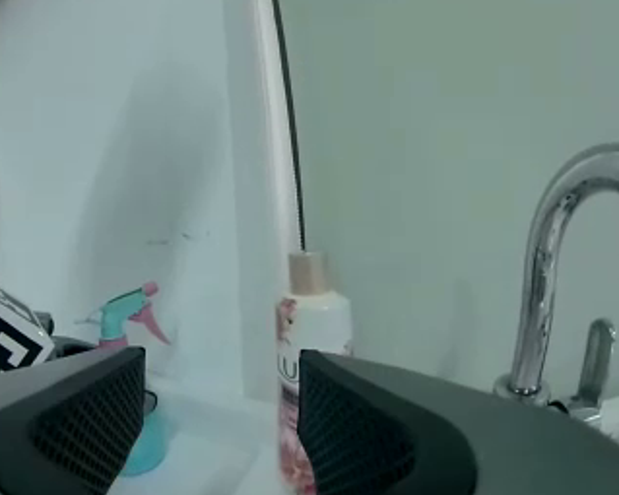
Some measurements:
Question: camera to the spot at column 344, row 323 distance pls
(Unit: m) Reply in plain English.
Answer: Looking through the camera, the spot at column 344, row 323 is about 0.221 metres away.

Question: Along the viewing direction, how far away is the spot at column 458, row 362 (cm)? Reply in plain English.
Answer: The z-distance from the camera to the spot at column 458, row 362 is 40.1 centimetres.

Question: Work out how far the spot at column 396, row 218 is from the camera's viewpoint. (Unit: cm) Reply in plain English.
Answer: The camera sees the spot at column 396, row 218 at a depth of 42.3 centimetres.

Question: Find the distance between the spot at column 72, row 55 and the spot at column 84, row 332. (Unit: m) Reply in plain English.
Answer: From the spot at column 72, row 55 to the spot at column 84, row 332 it is 0.615 metres.

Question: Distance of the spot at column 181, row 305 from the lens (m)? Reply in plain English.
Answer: The range from the camera to the spot at column 181, row 305 is 0.353 metres.

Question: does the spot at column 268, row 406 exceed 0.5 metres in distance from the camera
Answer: No

